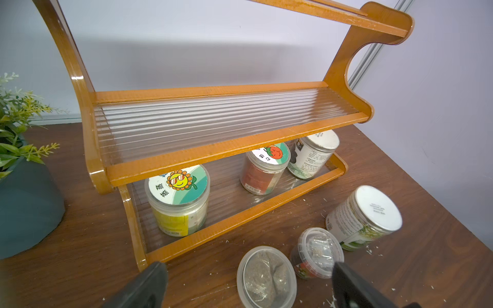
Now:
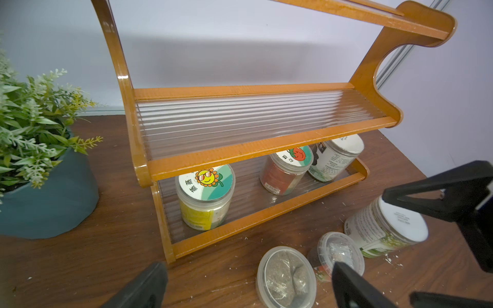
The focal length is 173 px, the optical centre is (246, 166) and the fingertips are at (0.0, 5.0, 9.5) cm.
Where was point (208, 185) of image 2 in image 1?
[180, 188]
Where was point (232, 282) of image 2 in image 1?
[213, 288]
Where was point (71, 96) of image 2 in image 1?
[23, 101]
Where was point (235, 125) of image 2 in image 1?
[207, 125]
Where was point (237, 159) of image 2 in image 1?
[207, 159]
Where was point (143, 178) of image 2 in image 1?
[100, 184]
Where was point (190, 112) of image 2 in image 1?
[158, 114]
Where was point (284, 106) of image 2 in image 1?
[259, 106]
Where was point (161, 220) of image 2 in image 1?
[133, 229]
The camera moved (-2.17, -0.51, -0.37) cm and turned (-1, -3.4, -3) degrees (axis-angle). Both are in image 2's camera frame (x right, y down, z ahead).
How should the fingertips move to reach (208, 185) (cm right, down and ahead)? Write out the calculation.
Same point in image 1: (180, 188)
Lens distortion: small
Without the rotation = (180, 188) rotated by (1, 3.4, 3) degrees = (191, 181)
Shift in x = 191 − 208 = -17 px
Pixels from centre = 191 − 246 = -55 px
Depth = (focal length × move right − pixels from centre × move ahead) / shift = (173 × (-2.17) − (-55) × (-0.37)) / (-17) = (-375.41 − 20.35) / (-17) = -395.76 / (-17) = 23.3 cm
Right of the camera ≈ -5.2 cm
Down from the camera ≈ 2.3 cm
From the fingertips = (right, down, depth) − fingertips = (-5.2, 2.3, 23.3) − (0.0, 5.0, 9.5) = (-5.2, -2.7, 13.8) cm
If I closed now, would that point be between the fingertips? no
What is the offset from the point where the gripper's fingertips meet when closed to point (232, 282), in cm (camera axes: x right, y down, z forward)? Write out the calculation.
Same point in image 1: (213, 288)
Lens distortion: small
Without the rotation = (213, 288) rotated by (1, 3.4, 3) degrees = (218, 281)
Shift in x = 218 − 232 = -14 px
Pixels from centre = 218 − 246 = -28 px
Depth = (focal length × move right − pixels from centre × move ahead) / shift = (173 × (-2.17) − (-28) × (-0.37)) / (-14) = (-375.41 − 10.36) / (-14) = -385.77 / (-14) = 27.6 cm
Right of the camera ≈ -2.3 cm
Down from the camera ≈ 17.3 cm
From the fingertips = (right, down, depth) − fingertips = (-2.3, 17.3, 27.6) − (0.0, 5.0, 9.5) = (-2.3, 12.3, 18.1) cm
If I closed now, would that point be between the fingertips? no
